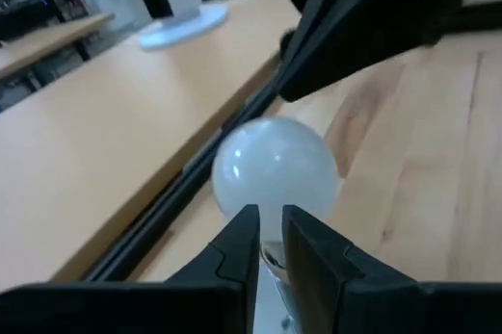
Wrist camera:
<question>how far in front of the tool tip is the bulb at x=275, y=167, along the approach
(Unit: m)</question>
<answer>Approximately 0.019 m.</answer>
